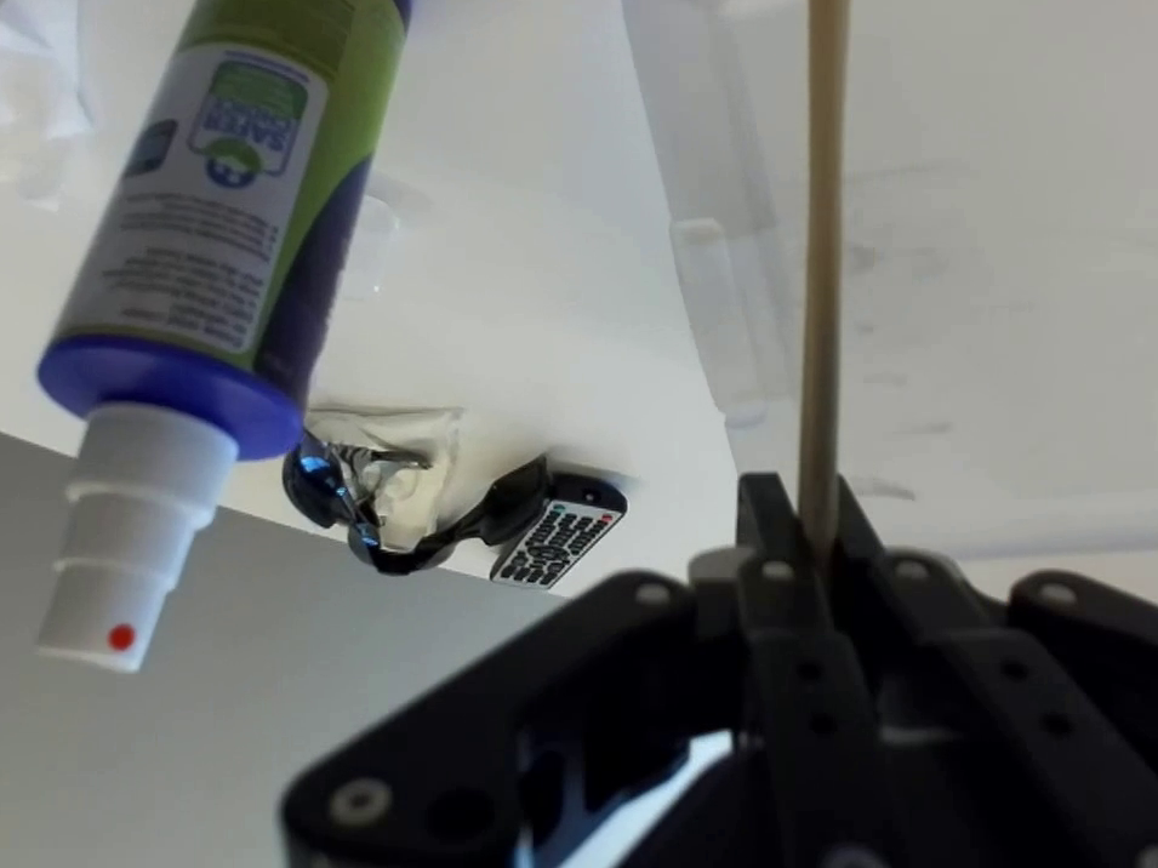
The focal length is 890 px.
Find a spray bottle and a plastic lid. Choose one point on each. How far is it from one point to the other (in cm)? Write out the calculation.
Spray bottle: pixel (181, 354), depth ≈ 16.9 cm
Plastic lid: pixel (154, 460), depth ≈ 17.1 cm
Offset across the image ≈ 2.1 cm
Depth offset = 17.1 - 16.9 = 0.2 cm
Straight-line distance = √(offset across the image² + depth offset²) = √(2.1² + 0.2²) = 2.1 cm
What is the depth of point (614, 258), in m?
0.35
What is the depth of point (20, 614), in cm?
150.9
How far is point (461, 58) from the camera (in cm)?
27.2
